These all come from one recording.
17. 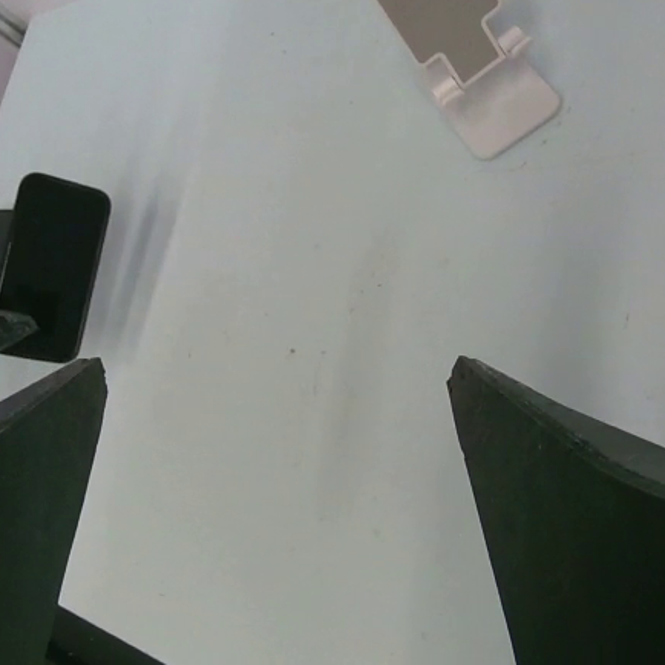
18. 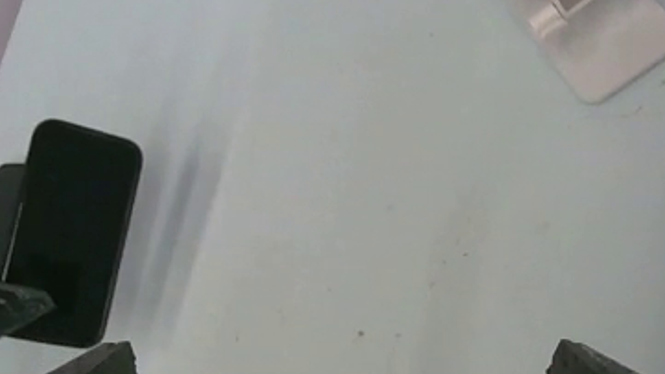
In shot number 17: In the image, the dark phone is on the left.
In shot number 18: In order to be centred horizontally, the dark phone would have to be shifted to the right.
